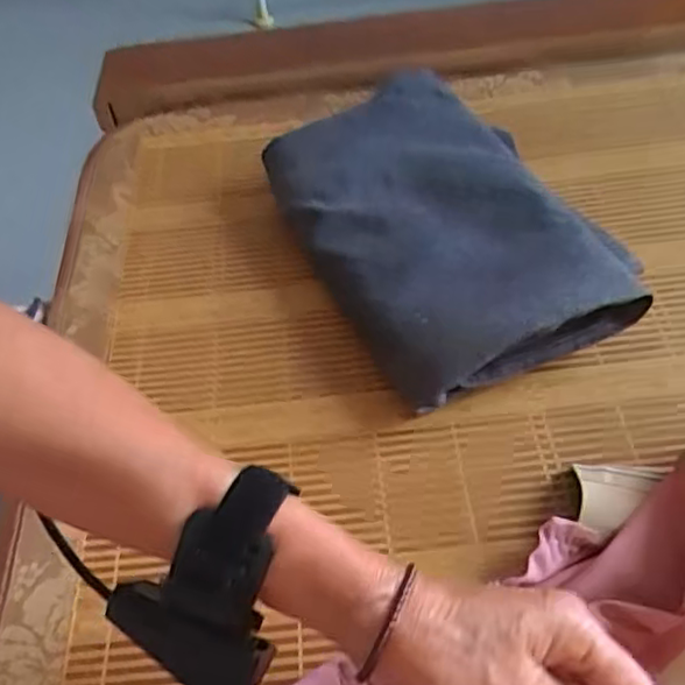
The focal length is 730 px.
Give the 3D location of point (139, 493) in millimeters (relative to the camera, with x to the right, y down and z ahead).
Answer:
(-77, 57, 277)

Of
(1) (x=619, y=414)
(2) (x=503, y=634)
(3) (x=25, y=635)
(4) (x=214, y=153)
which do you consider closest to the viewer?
(2) (x=503, y=634)

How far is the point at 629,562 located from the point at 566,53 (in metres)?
0.52

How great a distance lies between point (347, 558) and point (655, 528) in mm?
180

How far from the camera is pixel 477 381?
44.8 cm

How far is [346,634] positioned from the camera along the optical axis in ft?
0.93

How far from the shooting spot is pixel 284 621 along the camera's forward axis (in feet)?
1.24

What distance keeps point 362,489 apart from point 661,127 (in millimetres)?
428

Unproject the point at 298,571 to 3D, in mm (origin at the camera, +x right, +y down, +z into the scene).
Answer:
(-17, 87, 279)

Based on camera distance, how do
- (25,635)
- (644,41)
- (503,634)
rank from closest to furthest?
(503,634) → (25,635) → (644,41)

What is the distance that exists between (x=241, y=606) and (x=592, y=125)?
527 mm

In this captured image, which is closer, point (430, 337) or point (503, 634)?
point (503, 634)

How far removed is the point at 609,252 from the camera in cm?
46.3

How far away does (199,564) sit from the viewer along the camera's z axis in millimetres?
277

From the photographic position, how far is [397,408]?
460 millimetres

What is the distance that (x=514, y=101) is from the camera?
673mm

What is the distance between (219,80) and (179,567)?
511 millimetres

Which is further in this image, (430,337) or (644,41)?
(644,41)

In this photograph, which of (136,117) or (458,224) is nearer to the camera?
(458,224)

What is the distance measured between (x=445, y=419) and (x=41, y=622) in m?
0.25

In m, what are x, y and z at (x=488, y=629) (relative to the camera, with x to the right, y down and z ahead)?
(0.055, 0.108, 0.277)

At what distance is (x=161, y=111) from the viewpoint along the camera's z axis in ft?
2.18

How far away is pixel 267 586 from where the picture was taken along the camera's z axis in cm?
28.6
